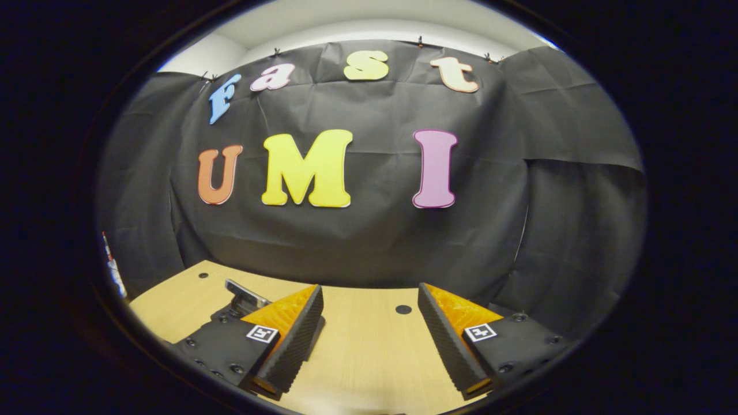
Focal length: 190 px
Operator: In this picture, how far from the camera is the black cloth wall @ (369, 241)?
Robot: Approx. 65.4 cm.
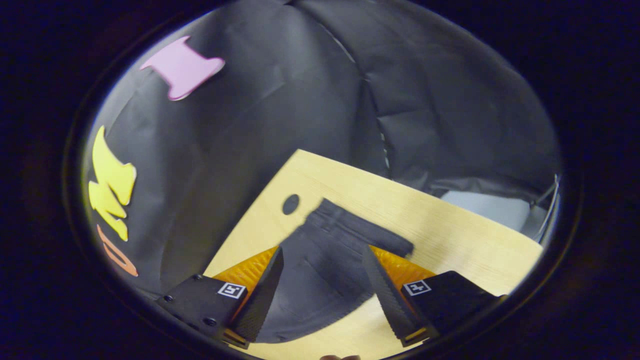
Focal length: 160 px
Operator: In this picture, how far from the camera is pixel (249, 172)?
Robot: Approx. 43.4 cm.
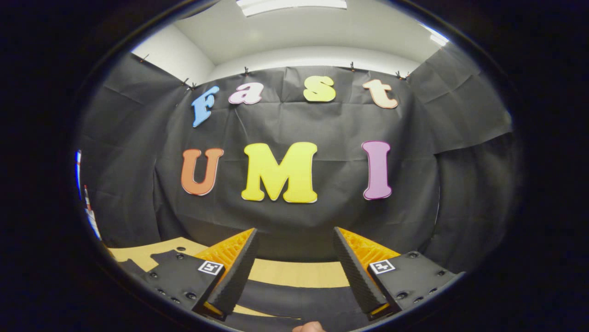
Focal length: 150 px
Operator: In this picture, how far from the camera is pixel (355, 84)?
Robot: Approx. 76.9 cm.
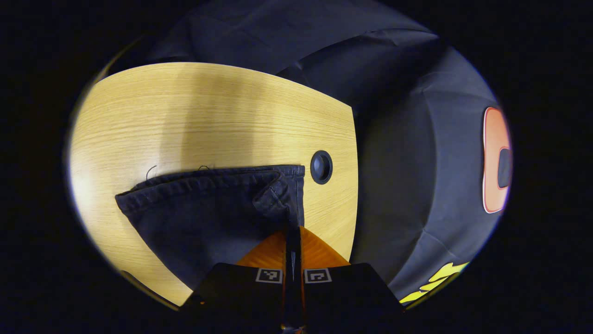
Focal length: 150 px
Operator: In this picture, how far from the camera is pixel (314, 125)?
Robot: Approx. 23.7 cm.
